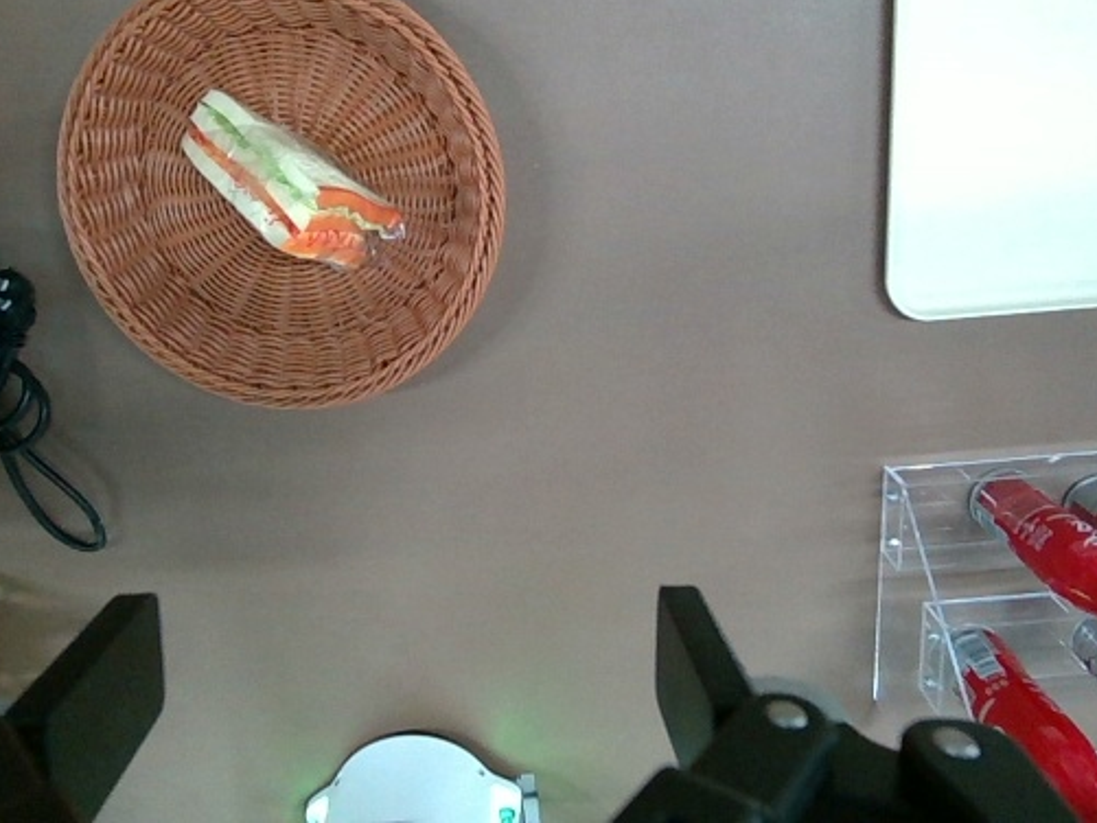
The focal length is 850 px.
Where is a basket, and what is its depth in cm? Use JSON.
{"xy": [270, 329], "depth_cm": 62.0}
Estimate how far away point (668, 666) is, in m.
0.139
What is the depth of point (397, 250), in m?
0.607
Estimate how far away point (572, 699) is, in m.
0.730
